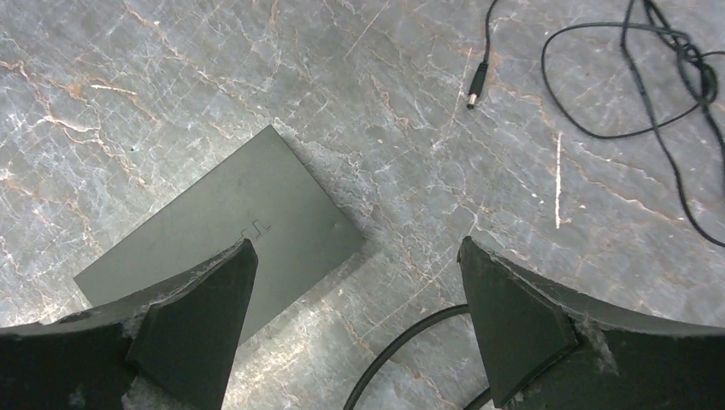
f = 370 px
how far the point at (463, 327) from the point at (527, 185)
(in millimeters) Just the number.
Answer: 109
Q: distance between the point at (42, 36) and the point at (101, 243) in millimeters? Just the number.
Answer: 164
distance from camera to the point at (574, 149) in millimeters? Just the number.
Answer: 263
I need the actual distance from the point at (574, 149) to the point at (696, 162), not the on-screen one. (in millimeters) Just the number.
Answer: 87
Report the depth value at the point at (42, 36). (in millimeters) Just the number.
Answer: 275
Tell me how far into the scene the point at (552, 214) sits, measured from the camera. (in millimeters) Just the number.
Answer: 258
depth of the point at (527, 185)
(in millimeters) Just the number.
Answer: 261
What's the z-distance of the point at (101, 243) from the camera in millimeters? Just the number.
Answer: 258
